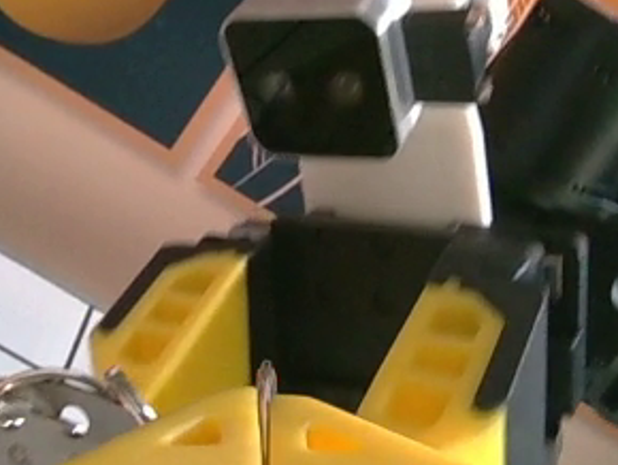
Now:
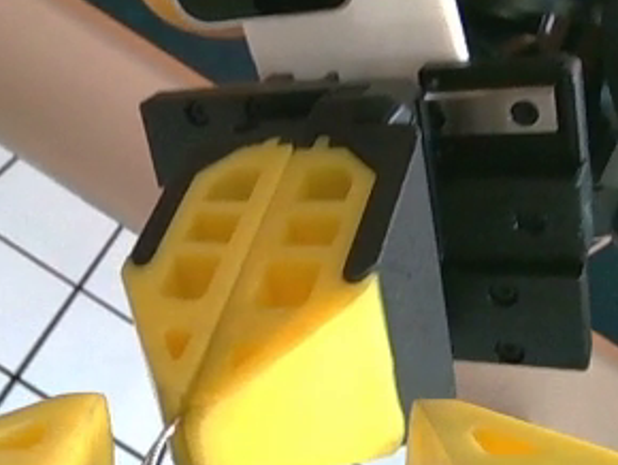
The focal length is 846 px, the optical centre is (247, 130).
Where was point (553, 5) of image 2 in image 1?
moved
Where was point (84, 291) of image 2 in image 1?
out of view
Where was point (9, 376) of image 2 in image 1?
out of view
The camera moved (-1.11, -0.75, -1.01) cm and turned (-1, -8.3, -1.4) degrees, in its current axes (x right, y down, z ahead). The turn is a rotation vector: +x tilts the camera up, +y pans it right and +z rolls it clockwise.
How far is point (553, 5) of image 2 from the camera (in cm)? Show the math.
Match in image 1: it moved, so can't triangulate
Depth by eye ≈ 23.9 cm
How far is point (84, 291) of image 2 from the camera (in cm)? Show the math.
Match in image 1: out of view, so can't triangulate
Depth by eye ≈ 59.6 cm
